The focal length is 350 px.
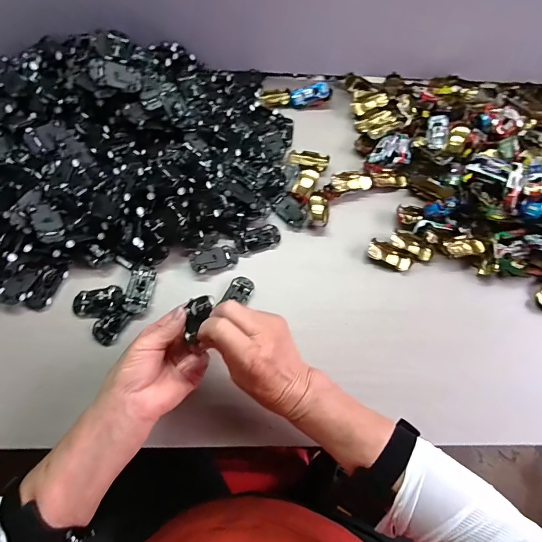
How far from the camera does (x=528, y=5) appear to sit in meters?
0.98

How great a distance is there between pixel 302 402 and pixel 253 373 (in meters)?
0.06

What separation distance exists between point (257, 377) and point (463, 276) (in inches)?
13.61

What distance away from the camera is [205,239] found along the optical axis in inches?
18.79

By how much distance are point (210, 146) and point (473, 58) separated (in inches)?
40.34

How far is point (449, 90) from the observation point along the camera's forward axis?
570 mm

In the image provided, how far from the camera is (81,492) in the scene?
0.30 meters

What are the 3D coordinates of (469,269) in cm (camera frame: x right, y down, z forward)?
(27.7, -0.1, 49.4)

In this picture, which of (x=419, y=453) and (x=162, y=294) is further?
(x=162, y=294)

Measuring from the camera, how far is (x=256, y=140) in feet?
1.79

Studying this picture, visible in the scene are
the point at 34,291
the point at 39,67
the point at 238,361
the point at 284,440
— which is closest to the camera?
the point at 238,361

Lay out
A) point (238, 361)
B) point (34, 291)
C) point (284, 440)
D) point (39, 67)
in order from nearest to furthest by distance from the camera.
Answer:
point (238, 361) < point (284, 440) < point (34, 291) < point (39, 67)

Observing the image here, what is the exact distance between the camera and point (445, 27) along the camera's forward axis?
3.616 ft

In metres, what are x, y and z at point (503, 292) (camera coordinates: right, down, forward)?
(0.317, 0.029, 0.482)

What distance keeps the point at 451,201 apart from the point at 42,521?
57.6cm

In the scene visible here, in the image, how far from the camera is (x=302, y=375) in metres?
0.34

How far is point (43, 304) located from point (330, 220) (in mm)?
399

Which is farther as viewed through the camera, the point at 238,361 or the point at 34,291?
the point at 34,291

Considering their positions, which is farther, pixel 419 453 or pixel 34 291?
pixel 34 291

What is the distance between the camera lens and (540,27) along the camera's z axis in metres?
0.97

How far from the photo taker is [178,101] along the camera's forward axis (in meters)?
0.50

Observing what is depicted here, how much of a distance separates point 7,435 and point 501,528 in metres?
0.48

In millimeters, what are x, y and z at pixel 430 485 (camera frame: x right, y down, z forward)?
(130, 174, 285)
